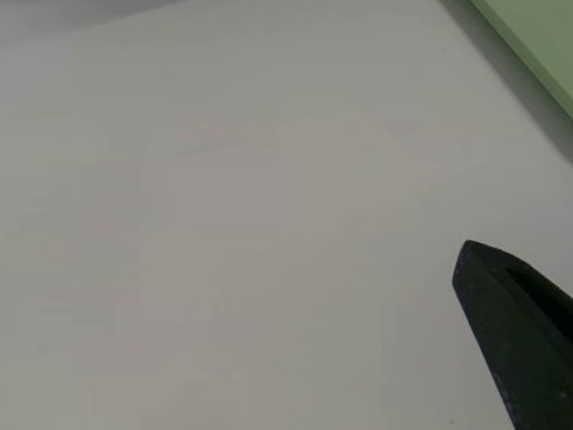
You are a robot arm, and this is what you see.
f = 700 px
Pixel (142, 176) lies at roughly 321 mm from the camera.
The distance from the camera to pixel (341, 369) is 252 mm.
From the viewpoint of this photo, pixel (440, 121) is 333 mm away.
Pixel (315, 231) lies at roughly 294 mm from the camera.
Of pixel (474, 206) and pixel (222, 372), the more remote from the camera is pixel (474, 206).
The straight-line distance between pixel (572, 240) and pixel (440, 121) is 79 mm.
